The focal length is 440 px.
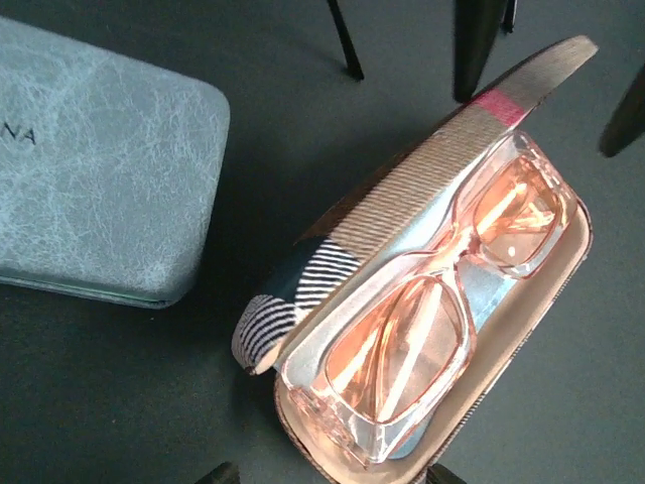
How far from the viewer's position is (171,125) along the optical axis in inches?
4.96

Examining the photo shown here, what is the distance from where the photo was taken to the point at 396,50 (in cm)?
20.5

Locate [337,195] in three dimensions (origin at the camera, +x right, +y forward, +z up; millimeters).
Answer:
(6, 178, 19)

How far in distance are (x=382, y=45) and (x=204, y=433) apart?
6.98 inches

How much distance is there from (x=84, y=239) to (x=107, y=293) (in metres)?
0.02

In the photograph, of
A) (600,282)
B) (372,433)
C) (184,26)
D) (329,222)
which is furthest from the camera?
(600,282)

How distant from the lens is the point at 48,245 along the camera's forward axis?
109 mm

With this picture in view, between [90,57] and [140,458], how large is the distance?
0.389ft

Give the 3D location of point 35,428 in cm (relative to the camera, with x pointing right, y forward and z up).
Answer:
(-8.3, 12.8, -5.4)

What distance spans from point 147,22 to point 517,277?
0.17 metres

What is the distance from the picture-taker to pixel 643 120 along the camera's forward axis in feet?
0.32

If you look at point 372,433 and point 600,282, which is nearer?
point 372,433

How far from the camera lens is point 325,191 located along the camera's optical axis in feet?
0.58

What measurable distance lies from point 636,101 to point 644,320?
6.95 inches

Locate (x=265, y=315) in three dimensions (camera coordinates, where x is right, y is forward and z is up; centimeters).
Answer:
(-1.2, 9.0, -1.5)

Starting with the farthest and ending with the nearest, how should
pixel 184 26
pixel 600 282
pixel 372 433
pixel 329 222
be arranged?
pixel 600 282, pixel 184 26, pixel 372 433, pixel 329 222

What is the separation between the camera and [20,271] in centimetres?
10.9

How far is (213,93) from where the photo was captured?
5.23 inches

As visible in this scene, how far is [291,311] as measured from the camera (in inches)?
3.44

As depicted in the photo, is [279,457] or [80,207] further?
[279,457]

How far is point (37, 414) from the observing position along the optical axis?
129mm

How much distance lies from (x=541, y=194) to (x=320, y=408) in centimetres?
11.3
